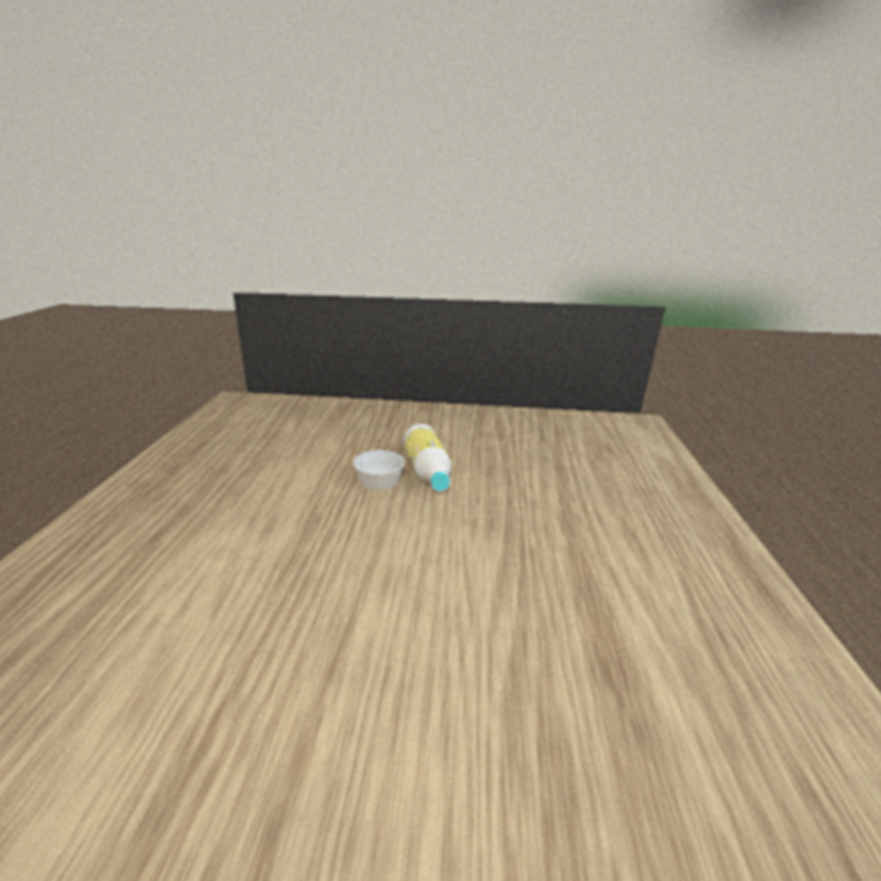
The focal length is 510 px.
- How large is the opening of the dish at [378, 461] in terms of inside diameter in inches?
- 3.2 inches
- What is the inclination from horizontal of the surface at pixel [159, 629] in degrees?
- 0°
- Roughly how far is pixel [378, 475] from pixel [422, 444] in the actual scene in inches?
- 4.0 inches
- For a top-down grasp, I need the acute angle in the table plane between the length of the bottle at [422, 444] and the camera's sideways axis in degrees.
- 76°
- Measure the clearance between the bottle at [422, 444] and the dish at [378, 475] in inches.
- 0.6 inches
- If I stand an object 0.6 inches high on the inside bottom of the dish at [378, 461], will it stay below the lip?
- yes
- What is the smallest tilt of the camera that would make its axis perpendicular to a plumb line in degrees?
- 25°
